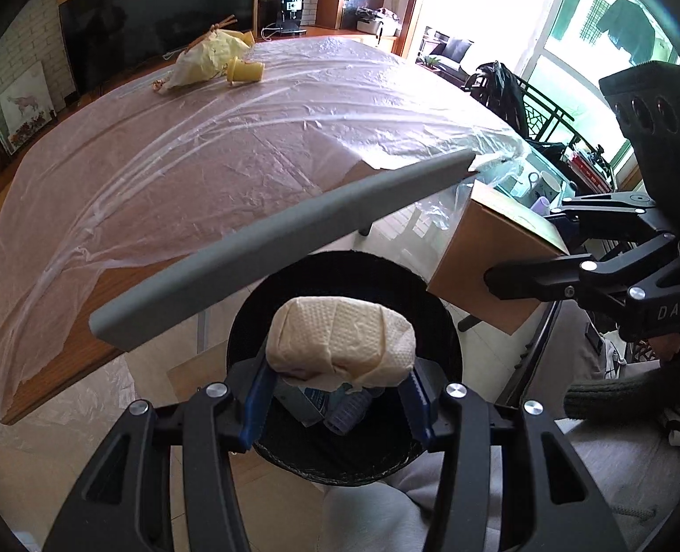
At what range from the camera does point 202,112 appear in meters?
0.209

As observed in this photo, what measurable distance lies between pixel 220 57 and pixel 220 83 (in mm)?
37

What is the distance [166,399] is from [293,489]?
1.917 feet

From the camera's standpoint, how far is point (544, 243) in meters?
0.099

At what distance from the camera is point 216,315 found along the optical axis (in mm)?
875

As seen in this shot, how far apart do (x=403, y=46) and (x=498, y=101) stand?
113.7 centimetres

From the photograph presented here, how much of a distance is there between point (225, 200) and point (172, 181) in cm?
5.1

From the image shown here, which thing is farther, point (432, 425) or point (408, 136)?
point (408, 136)

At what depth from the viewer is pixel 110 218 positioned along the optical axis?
5.44 inches

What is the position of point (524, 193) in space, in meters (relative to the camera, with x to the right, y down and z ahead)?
(0.550, -0.244, 0.648)

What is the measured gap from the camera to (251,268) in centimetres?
13.1

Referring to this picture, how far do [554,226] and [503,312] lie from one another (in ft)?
0.204

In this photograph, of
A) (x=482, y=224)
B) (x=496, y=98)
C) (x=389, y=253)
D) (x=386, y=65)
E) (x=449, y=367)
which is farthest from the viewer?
(x=496, y=98)

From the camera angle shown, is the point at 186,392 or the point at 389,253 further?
the point at 389,253

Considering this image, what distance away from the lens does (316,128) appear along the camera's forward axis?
0.208 metres

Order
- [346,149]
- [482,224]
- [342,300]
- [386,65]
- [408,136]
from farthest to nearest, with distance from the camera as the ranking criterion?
[386,65] → [408,136] → [346,149] → [482,224] → [342,300]

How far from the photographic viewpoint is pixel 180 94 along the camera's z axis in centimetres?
23.0

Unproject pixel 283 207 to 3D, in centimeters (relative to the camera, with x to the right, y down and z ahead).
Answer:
(-3.5, -4.2, 16.0)

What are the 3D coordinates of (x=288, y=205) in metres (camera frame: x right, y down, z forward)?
(-0.032, -0.043, 0.161)

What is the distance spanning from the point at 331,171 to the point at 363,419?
331mm

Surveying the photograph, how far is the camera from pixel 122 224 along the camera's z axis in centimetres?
13.7

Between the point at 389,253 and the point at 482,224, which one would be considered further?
the point at 389,253

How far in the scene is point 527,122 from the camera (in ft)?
4.709
